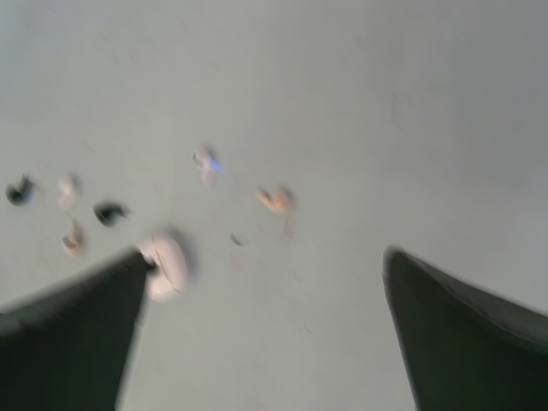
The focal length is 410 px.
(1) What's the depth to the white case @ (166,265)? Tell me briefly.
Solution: Close to 13.8 inches.
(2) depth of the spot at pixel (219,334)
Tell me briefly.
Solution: 13.7 inches from the camera.
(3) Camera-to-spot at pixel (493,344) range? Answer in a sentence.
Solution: Its depth is about 3.1 inches.
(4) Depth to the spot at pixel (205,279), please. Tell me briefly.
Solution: 14.3 inches from the camera.
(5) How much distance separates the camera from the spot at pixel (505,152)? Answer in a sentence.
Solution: It's 12.7 inches away.
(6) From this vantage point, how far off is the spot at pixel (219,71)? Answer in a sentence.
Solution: I'd say 16.1 inches.
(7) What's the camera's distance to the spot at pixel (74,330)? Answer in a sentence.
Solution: The spot at pixel (74,330) sits about 3.7 inches away.
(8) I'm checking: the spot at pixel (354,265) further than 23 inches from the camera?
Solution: No
